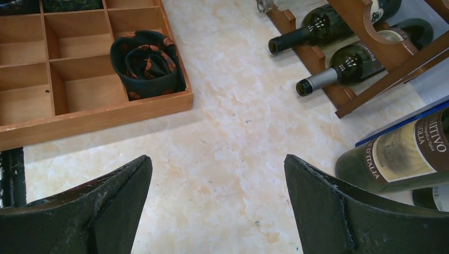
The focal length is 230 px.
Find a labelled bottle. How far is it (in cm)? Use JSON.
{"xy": [400, 162], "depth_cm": 25.5}
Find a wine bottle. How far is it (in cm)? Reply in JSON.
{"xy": [354, 63], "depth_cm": 39.0}
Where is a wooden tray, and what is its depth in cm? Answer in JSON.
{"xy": [64, 97], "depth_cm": 31.6}
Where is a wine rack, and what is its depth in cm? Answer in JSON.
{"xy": [406, 63], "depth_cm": 28.9}
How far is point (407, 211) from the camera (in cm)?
6.2
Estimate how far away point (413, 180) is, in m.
0.25
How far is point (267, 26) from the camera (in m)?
0.47
